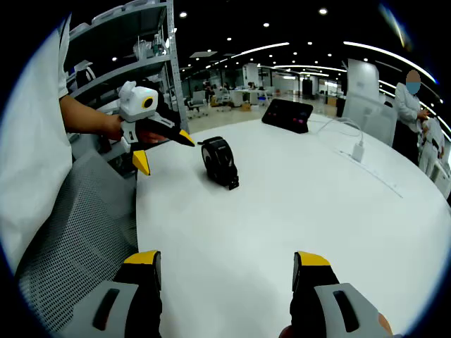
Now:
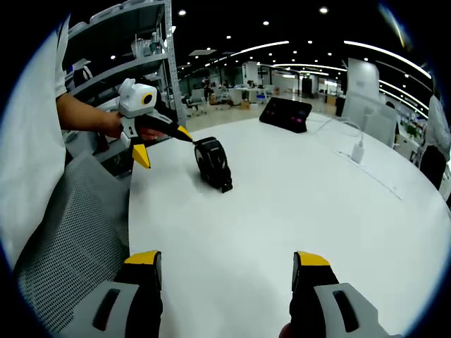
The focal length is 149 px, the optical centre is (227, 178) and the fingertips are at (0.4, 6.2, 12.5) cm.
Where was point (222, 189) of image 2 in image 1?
[229, 186]
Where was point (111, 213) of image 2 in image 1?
[118, 212]
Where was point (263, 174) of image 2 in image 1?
[267, 173]
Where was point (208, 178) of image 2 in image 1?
[215, 176]
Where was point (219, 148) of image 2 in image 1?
[226, 147]
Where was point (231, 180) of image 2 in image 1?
[238, 178]
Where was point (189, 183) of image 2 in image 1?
[196, 182]
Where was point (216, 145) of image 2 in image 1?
[223, 144]
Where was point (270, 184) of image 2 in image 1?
[274, 183]
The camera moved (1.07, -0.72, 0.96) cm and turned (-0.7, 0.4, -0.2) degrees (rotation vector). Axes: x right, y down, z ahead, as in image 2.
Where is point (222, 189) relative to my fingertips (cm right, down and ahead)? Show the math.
Match in image 1: (229, 186)
Lens distortion: small
With the camera's turn undone = (229, 186) rotated by (0.7, -0.4, 0.2) degrees = (228, 184)
Disparity in x = 228 - 222 = 6 px, too small to triangulate
Depth by eye ≈ 28.3 cm
Right of the camera = (x - centre x) · depth / focal length = (222 - 227) · 28.3 / 149 = -0.9 cm
Down from the camera = (y - centre y) · depth / focal length = (189 - 178) · 28.3 / 149 = 2.1 cm
From the fingertips = (right, down, depth) - fingertips = (-0.9, 2.1, 28.3) - (0.4, 6.2, 12.5) = (-1.3, -4.1, 15.8) cm
Between the fingers? no
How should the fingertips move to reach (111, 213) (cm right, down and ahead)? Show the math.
Match in image 1: (118, 212)
Lens distortion: too large to triangulate
Depth by eye ≈ 22.5 cm
Right of the camera ≈ -23.0 cm
Down from the camera ≈ 6.9 cm
From the fingertips = (right, down, depth) - fingertips = (-23.0, 6.9, 22.5) - (0.4, 6.2, 12.5) = (-23.4, 0.7, 10.0) cm
Between the fingers? no
